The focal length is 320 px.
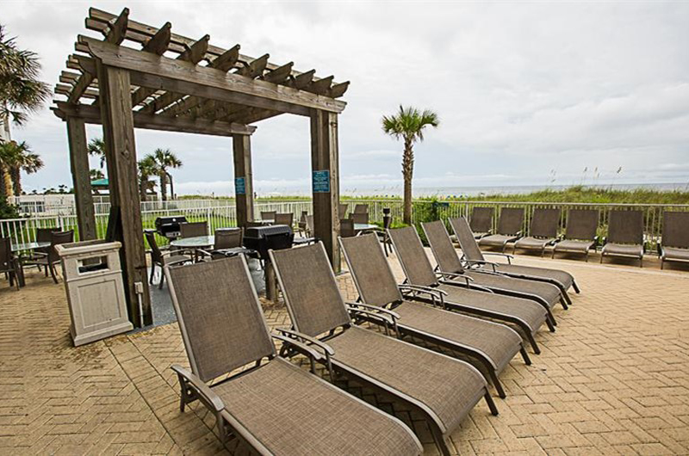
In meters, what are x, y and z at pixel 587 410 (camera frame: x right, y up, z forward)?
(1.69, -1.27, 2.25)

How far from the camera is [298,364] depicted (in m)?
2.93

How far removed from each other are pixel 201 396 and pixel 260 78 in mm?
4442

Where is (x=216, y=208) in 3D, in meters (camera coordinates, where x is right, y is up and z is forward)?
(-3.90, 0.59, 9.84)

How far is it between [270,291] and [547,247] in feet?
20.9

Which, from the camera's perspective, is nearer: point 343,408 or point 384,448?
point 384,448

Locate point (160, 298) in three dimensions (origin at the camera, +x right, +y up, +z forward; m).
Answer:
(-2.83, -1.09, 4.96)

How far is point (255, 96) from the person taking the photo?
5152 millimetres

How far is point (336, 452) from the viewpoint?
1417 millimetres

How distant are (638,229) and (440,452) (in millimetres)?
7300

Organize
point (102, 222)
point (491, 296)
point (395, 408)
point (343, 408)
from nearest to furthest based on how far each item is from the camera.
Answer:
point (343, 408) → point (395, 408) → point (491, 296) → point (102, 222)

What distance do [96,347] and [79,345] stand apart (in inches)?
7.7

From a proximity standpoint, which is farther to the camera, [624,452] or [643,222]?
[643,222]

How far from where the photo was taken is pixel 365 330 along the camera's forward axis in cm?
278

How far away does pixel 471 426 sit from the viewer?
2104 mm

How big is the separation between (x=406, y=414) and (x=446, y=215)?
26.8 ft

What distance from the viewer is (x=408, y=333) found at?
9.16 feet

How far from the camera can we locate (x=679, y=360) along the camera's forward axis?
2.91m

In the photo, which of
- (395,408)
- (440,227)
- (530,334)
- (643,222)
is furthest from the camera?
(643,222)

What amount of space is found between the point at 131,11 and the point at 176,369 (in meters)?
3.69

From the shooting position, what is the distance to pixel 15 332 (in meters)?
3.82

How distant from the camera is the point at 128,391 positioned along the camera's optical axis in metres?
2.59
